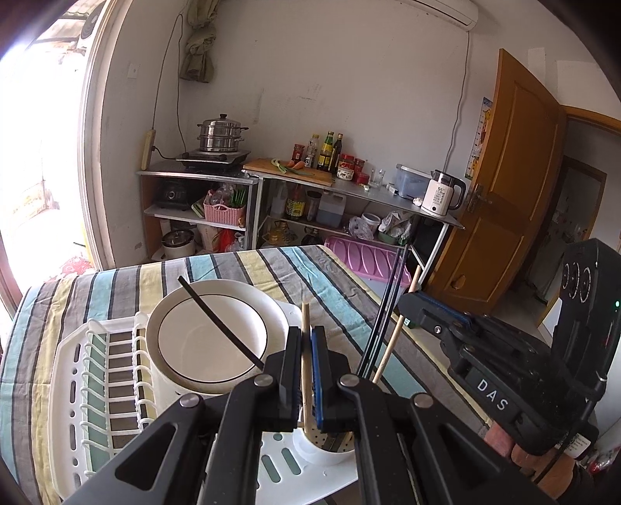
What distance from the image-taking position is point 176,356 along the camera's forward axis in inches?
7.94

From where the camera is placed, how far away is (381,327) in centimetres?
21.2

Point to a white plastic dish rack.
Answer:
(77,388)

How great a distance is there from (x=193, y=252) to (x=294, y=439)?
57.69 inches

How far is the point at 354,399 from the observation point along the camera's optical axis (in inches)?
2.87

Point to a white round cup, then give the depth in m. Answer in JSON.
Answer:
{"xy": [324, 452], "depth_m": 0.157}

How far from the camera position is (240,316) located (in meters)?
0.267

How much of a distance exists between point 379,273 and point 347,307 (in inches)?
37.10

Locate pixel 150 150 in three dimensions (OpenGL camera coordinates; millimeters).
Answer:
(-891, 691, -1006)

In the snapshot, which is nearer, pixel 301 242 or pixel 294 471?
pixel 294 471

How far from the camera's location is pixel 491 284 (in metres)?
1.442

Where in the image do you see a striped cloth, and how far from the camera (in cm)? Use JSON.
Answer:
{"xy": [310, 279], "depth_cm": 47.5}

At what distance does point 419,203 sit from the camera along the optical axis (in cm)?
119.1

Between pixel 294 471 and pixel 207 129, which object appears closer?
pixel 294 471

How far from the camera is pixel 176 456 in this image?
0.041 m

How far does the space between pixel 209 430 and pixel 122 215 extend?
1.434 metres

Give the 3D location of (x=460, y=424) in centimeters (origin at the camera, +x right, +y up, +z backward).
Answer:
(4.7, -4.7, -5.1)

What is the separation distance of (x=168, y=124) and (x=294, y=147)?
84.7cm

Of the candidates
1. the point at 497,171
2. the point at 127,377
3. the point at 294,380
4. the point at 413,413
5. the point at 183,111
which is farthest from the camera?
the point at 183,111

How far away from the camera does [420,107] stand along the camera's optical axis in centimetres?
115.8
